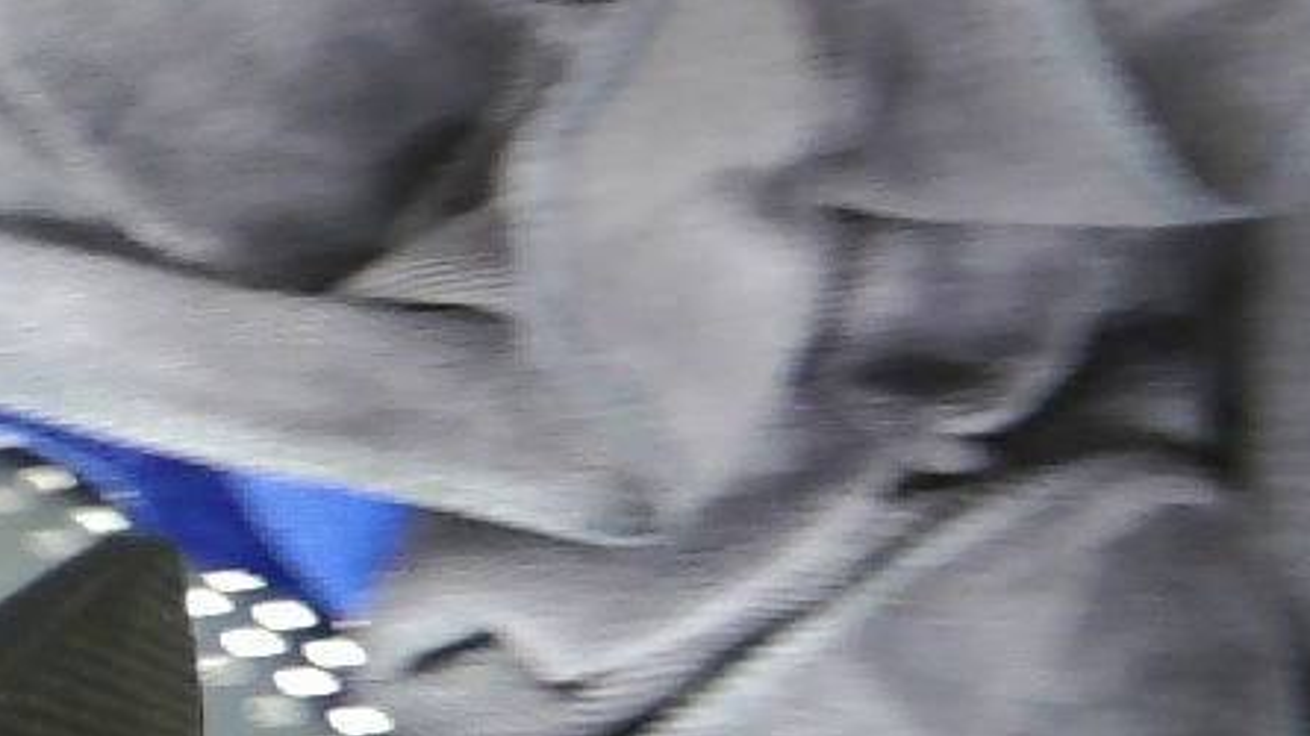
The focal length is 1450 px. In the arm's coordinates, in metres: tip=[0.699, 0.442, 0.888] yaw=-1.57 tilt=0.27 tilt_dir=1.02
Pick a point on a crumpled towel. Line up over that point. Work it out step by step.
Crumpled towel: pixel (799, 201)
Spot straight below the gripper: (911, 321)
Offset right in the picture ≈ -0.014 m
Offset up in the picture ≈ 0.021 m
Picture right, in the arm's axes = (cos(yaw), sin(yaw)) = (cos(-1.57), sin(-1.57)) = (0.001, -1.000)
Picture up, in the arm's axes = (-sin(yaw), cos(yaw)) = (1.000, 0.001)
Move = offset right · picture right + offset up · picture up = -0.014 · (0.001, -1.000) + 0.021 · (1.000, 0.001) = (0.021, 0.014) m
New position = tip + move = (0.699, 0.442) + (0.021, 0.014) = (0.720, 0.456) m
Length of the move = √(0.021² + 0.014²) = 0.025 m
Already lined up (within 0.02 m)? 0.025 ≥ 0.02, so no
